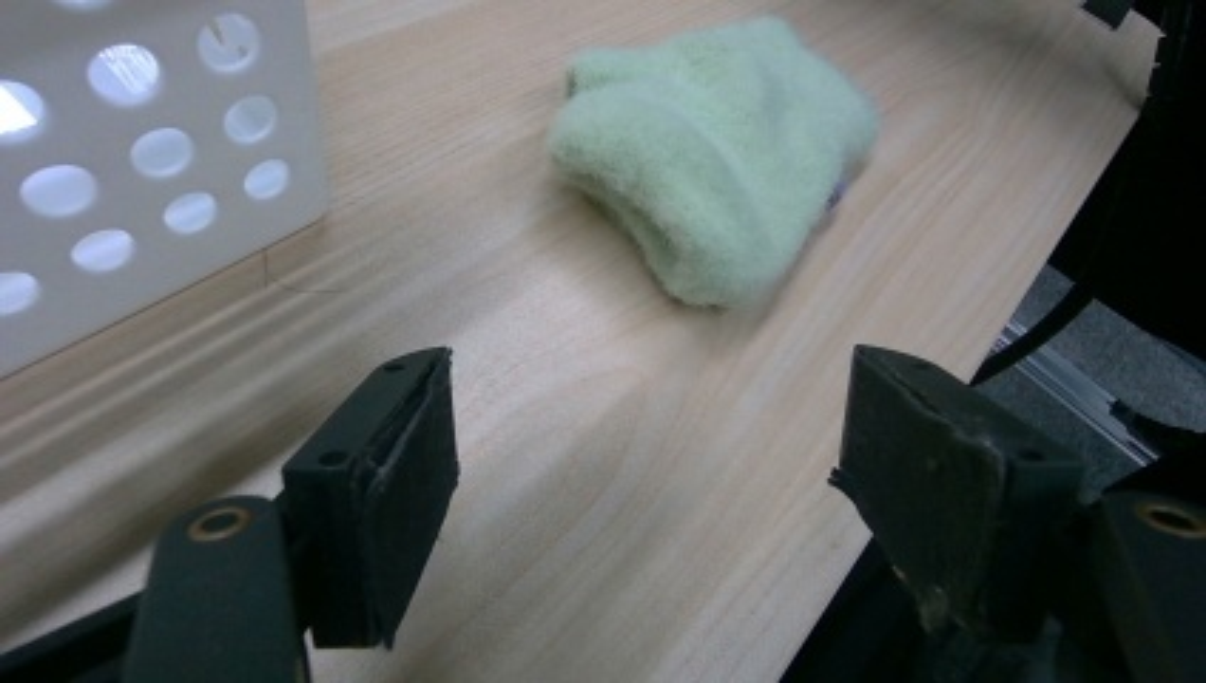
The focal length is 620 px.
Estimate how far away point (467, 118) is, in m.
0.17
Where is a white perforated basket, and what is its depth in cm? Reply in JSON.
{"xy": [160, 146], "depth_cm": 9.8}
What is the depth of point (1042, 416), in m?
1.09
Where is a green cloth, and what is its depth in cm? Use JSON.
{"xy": [715, 135], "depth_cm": 15.9}
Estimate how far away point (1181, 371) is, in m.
1.23
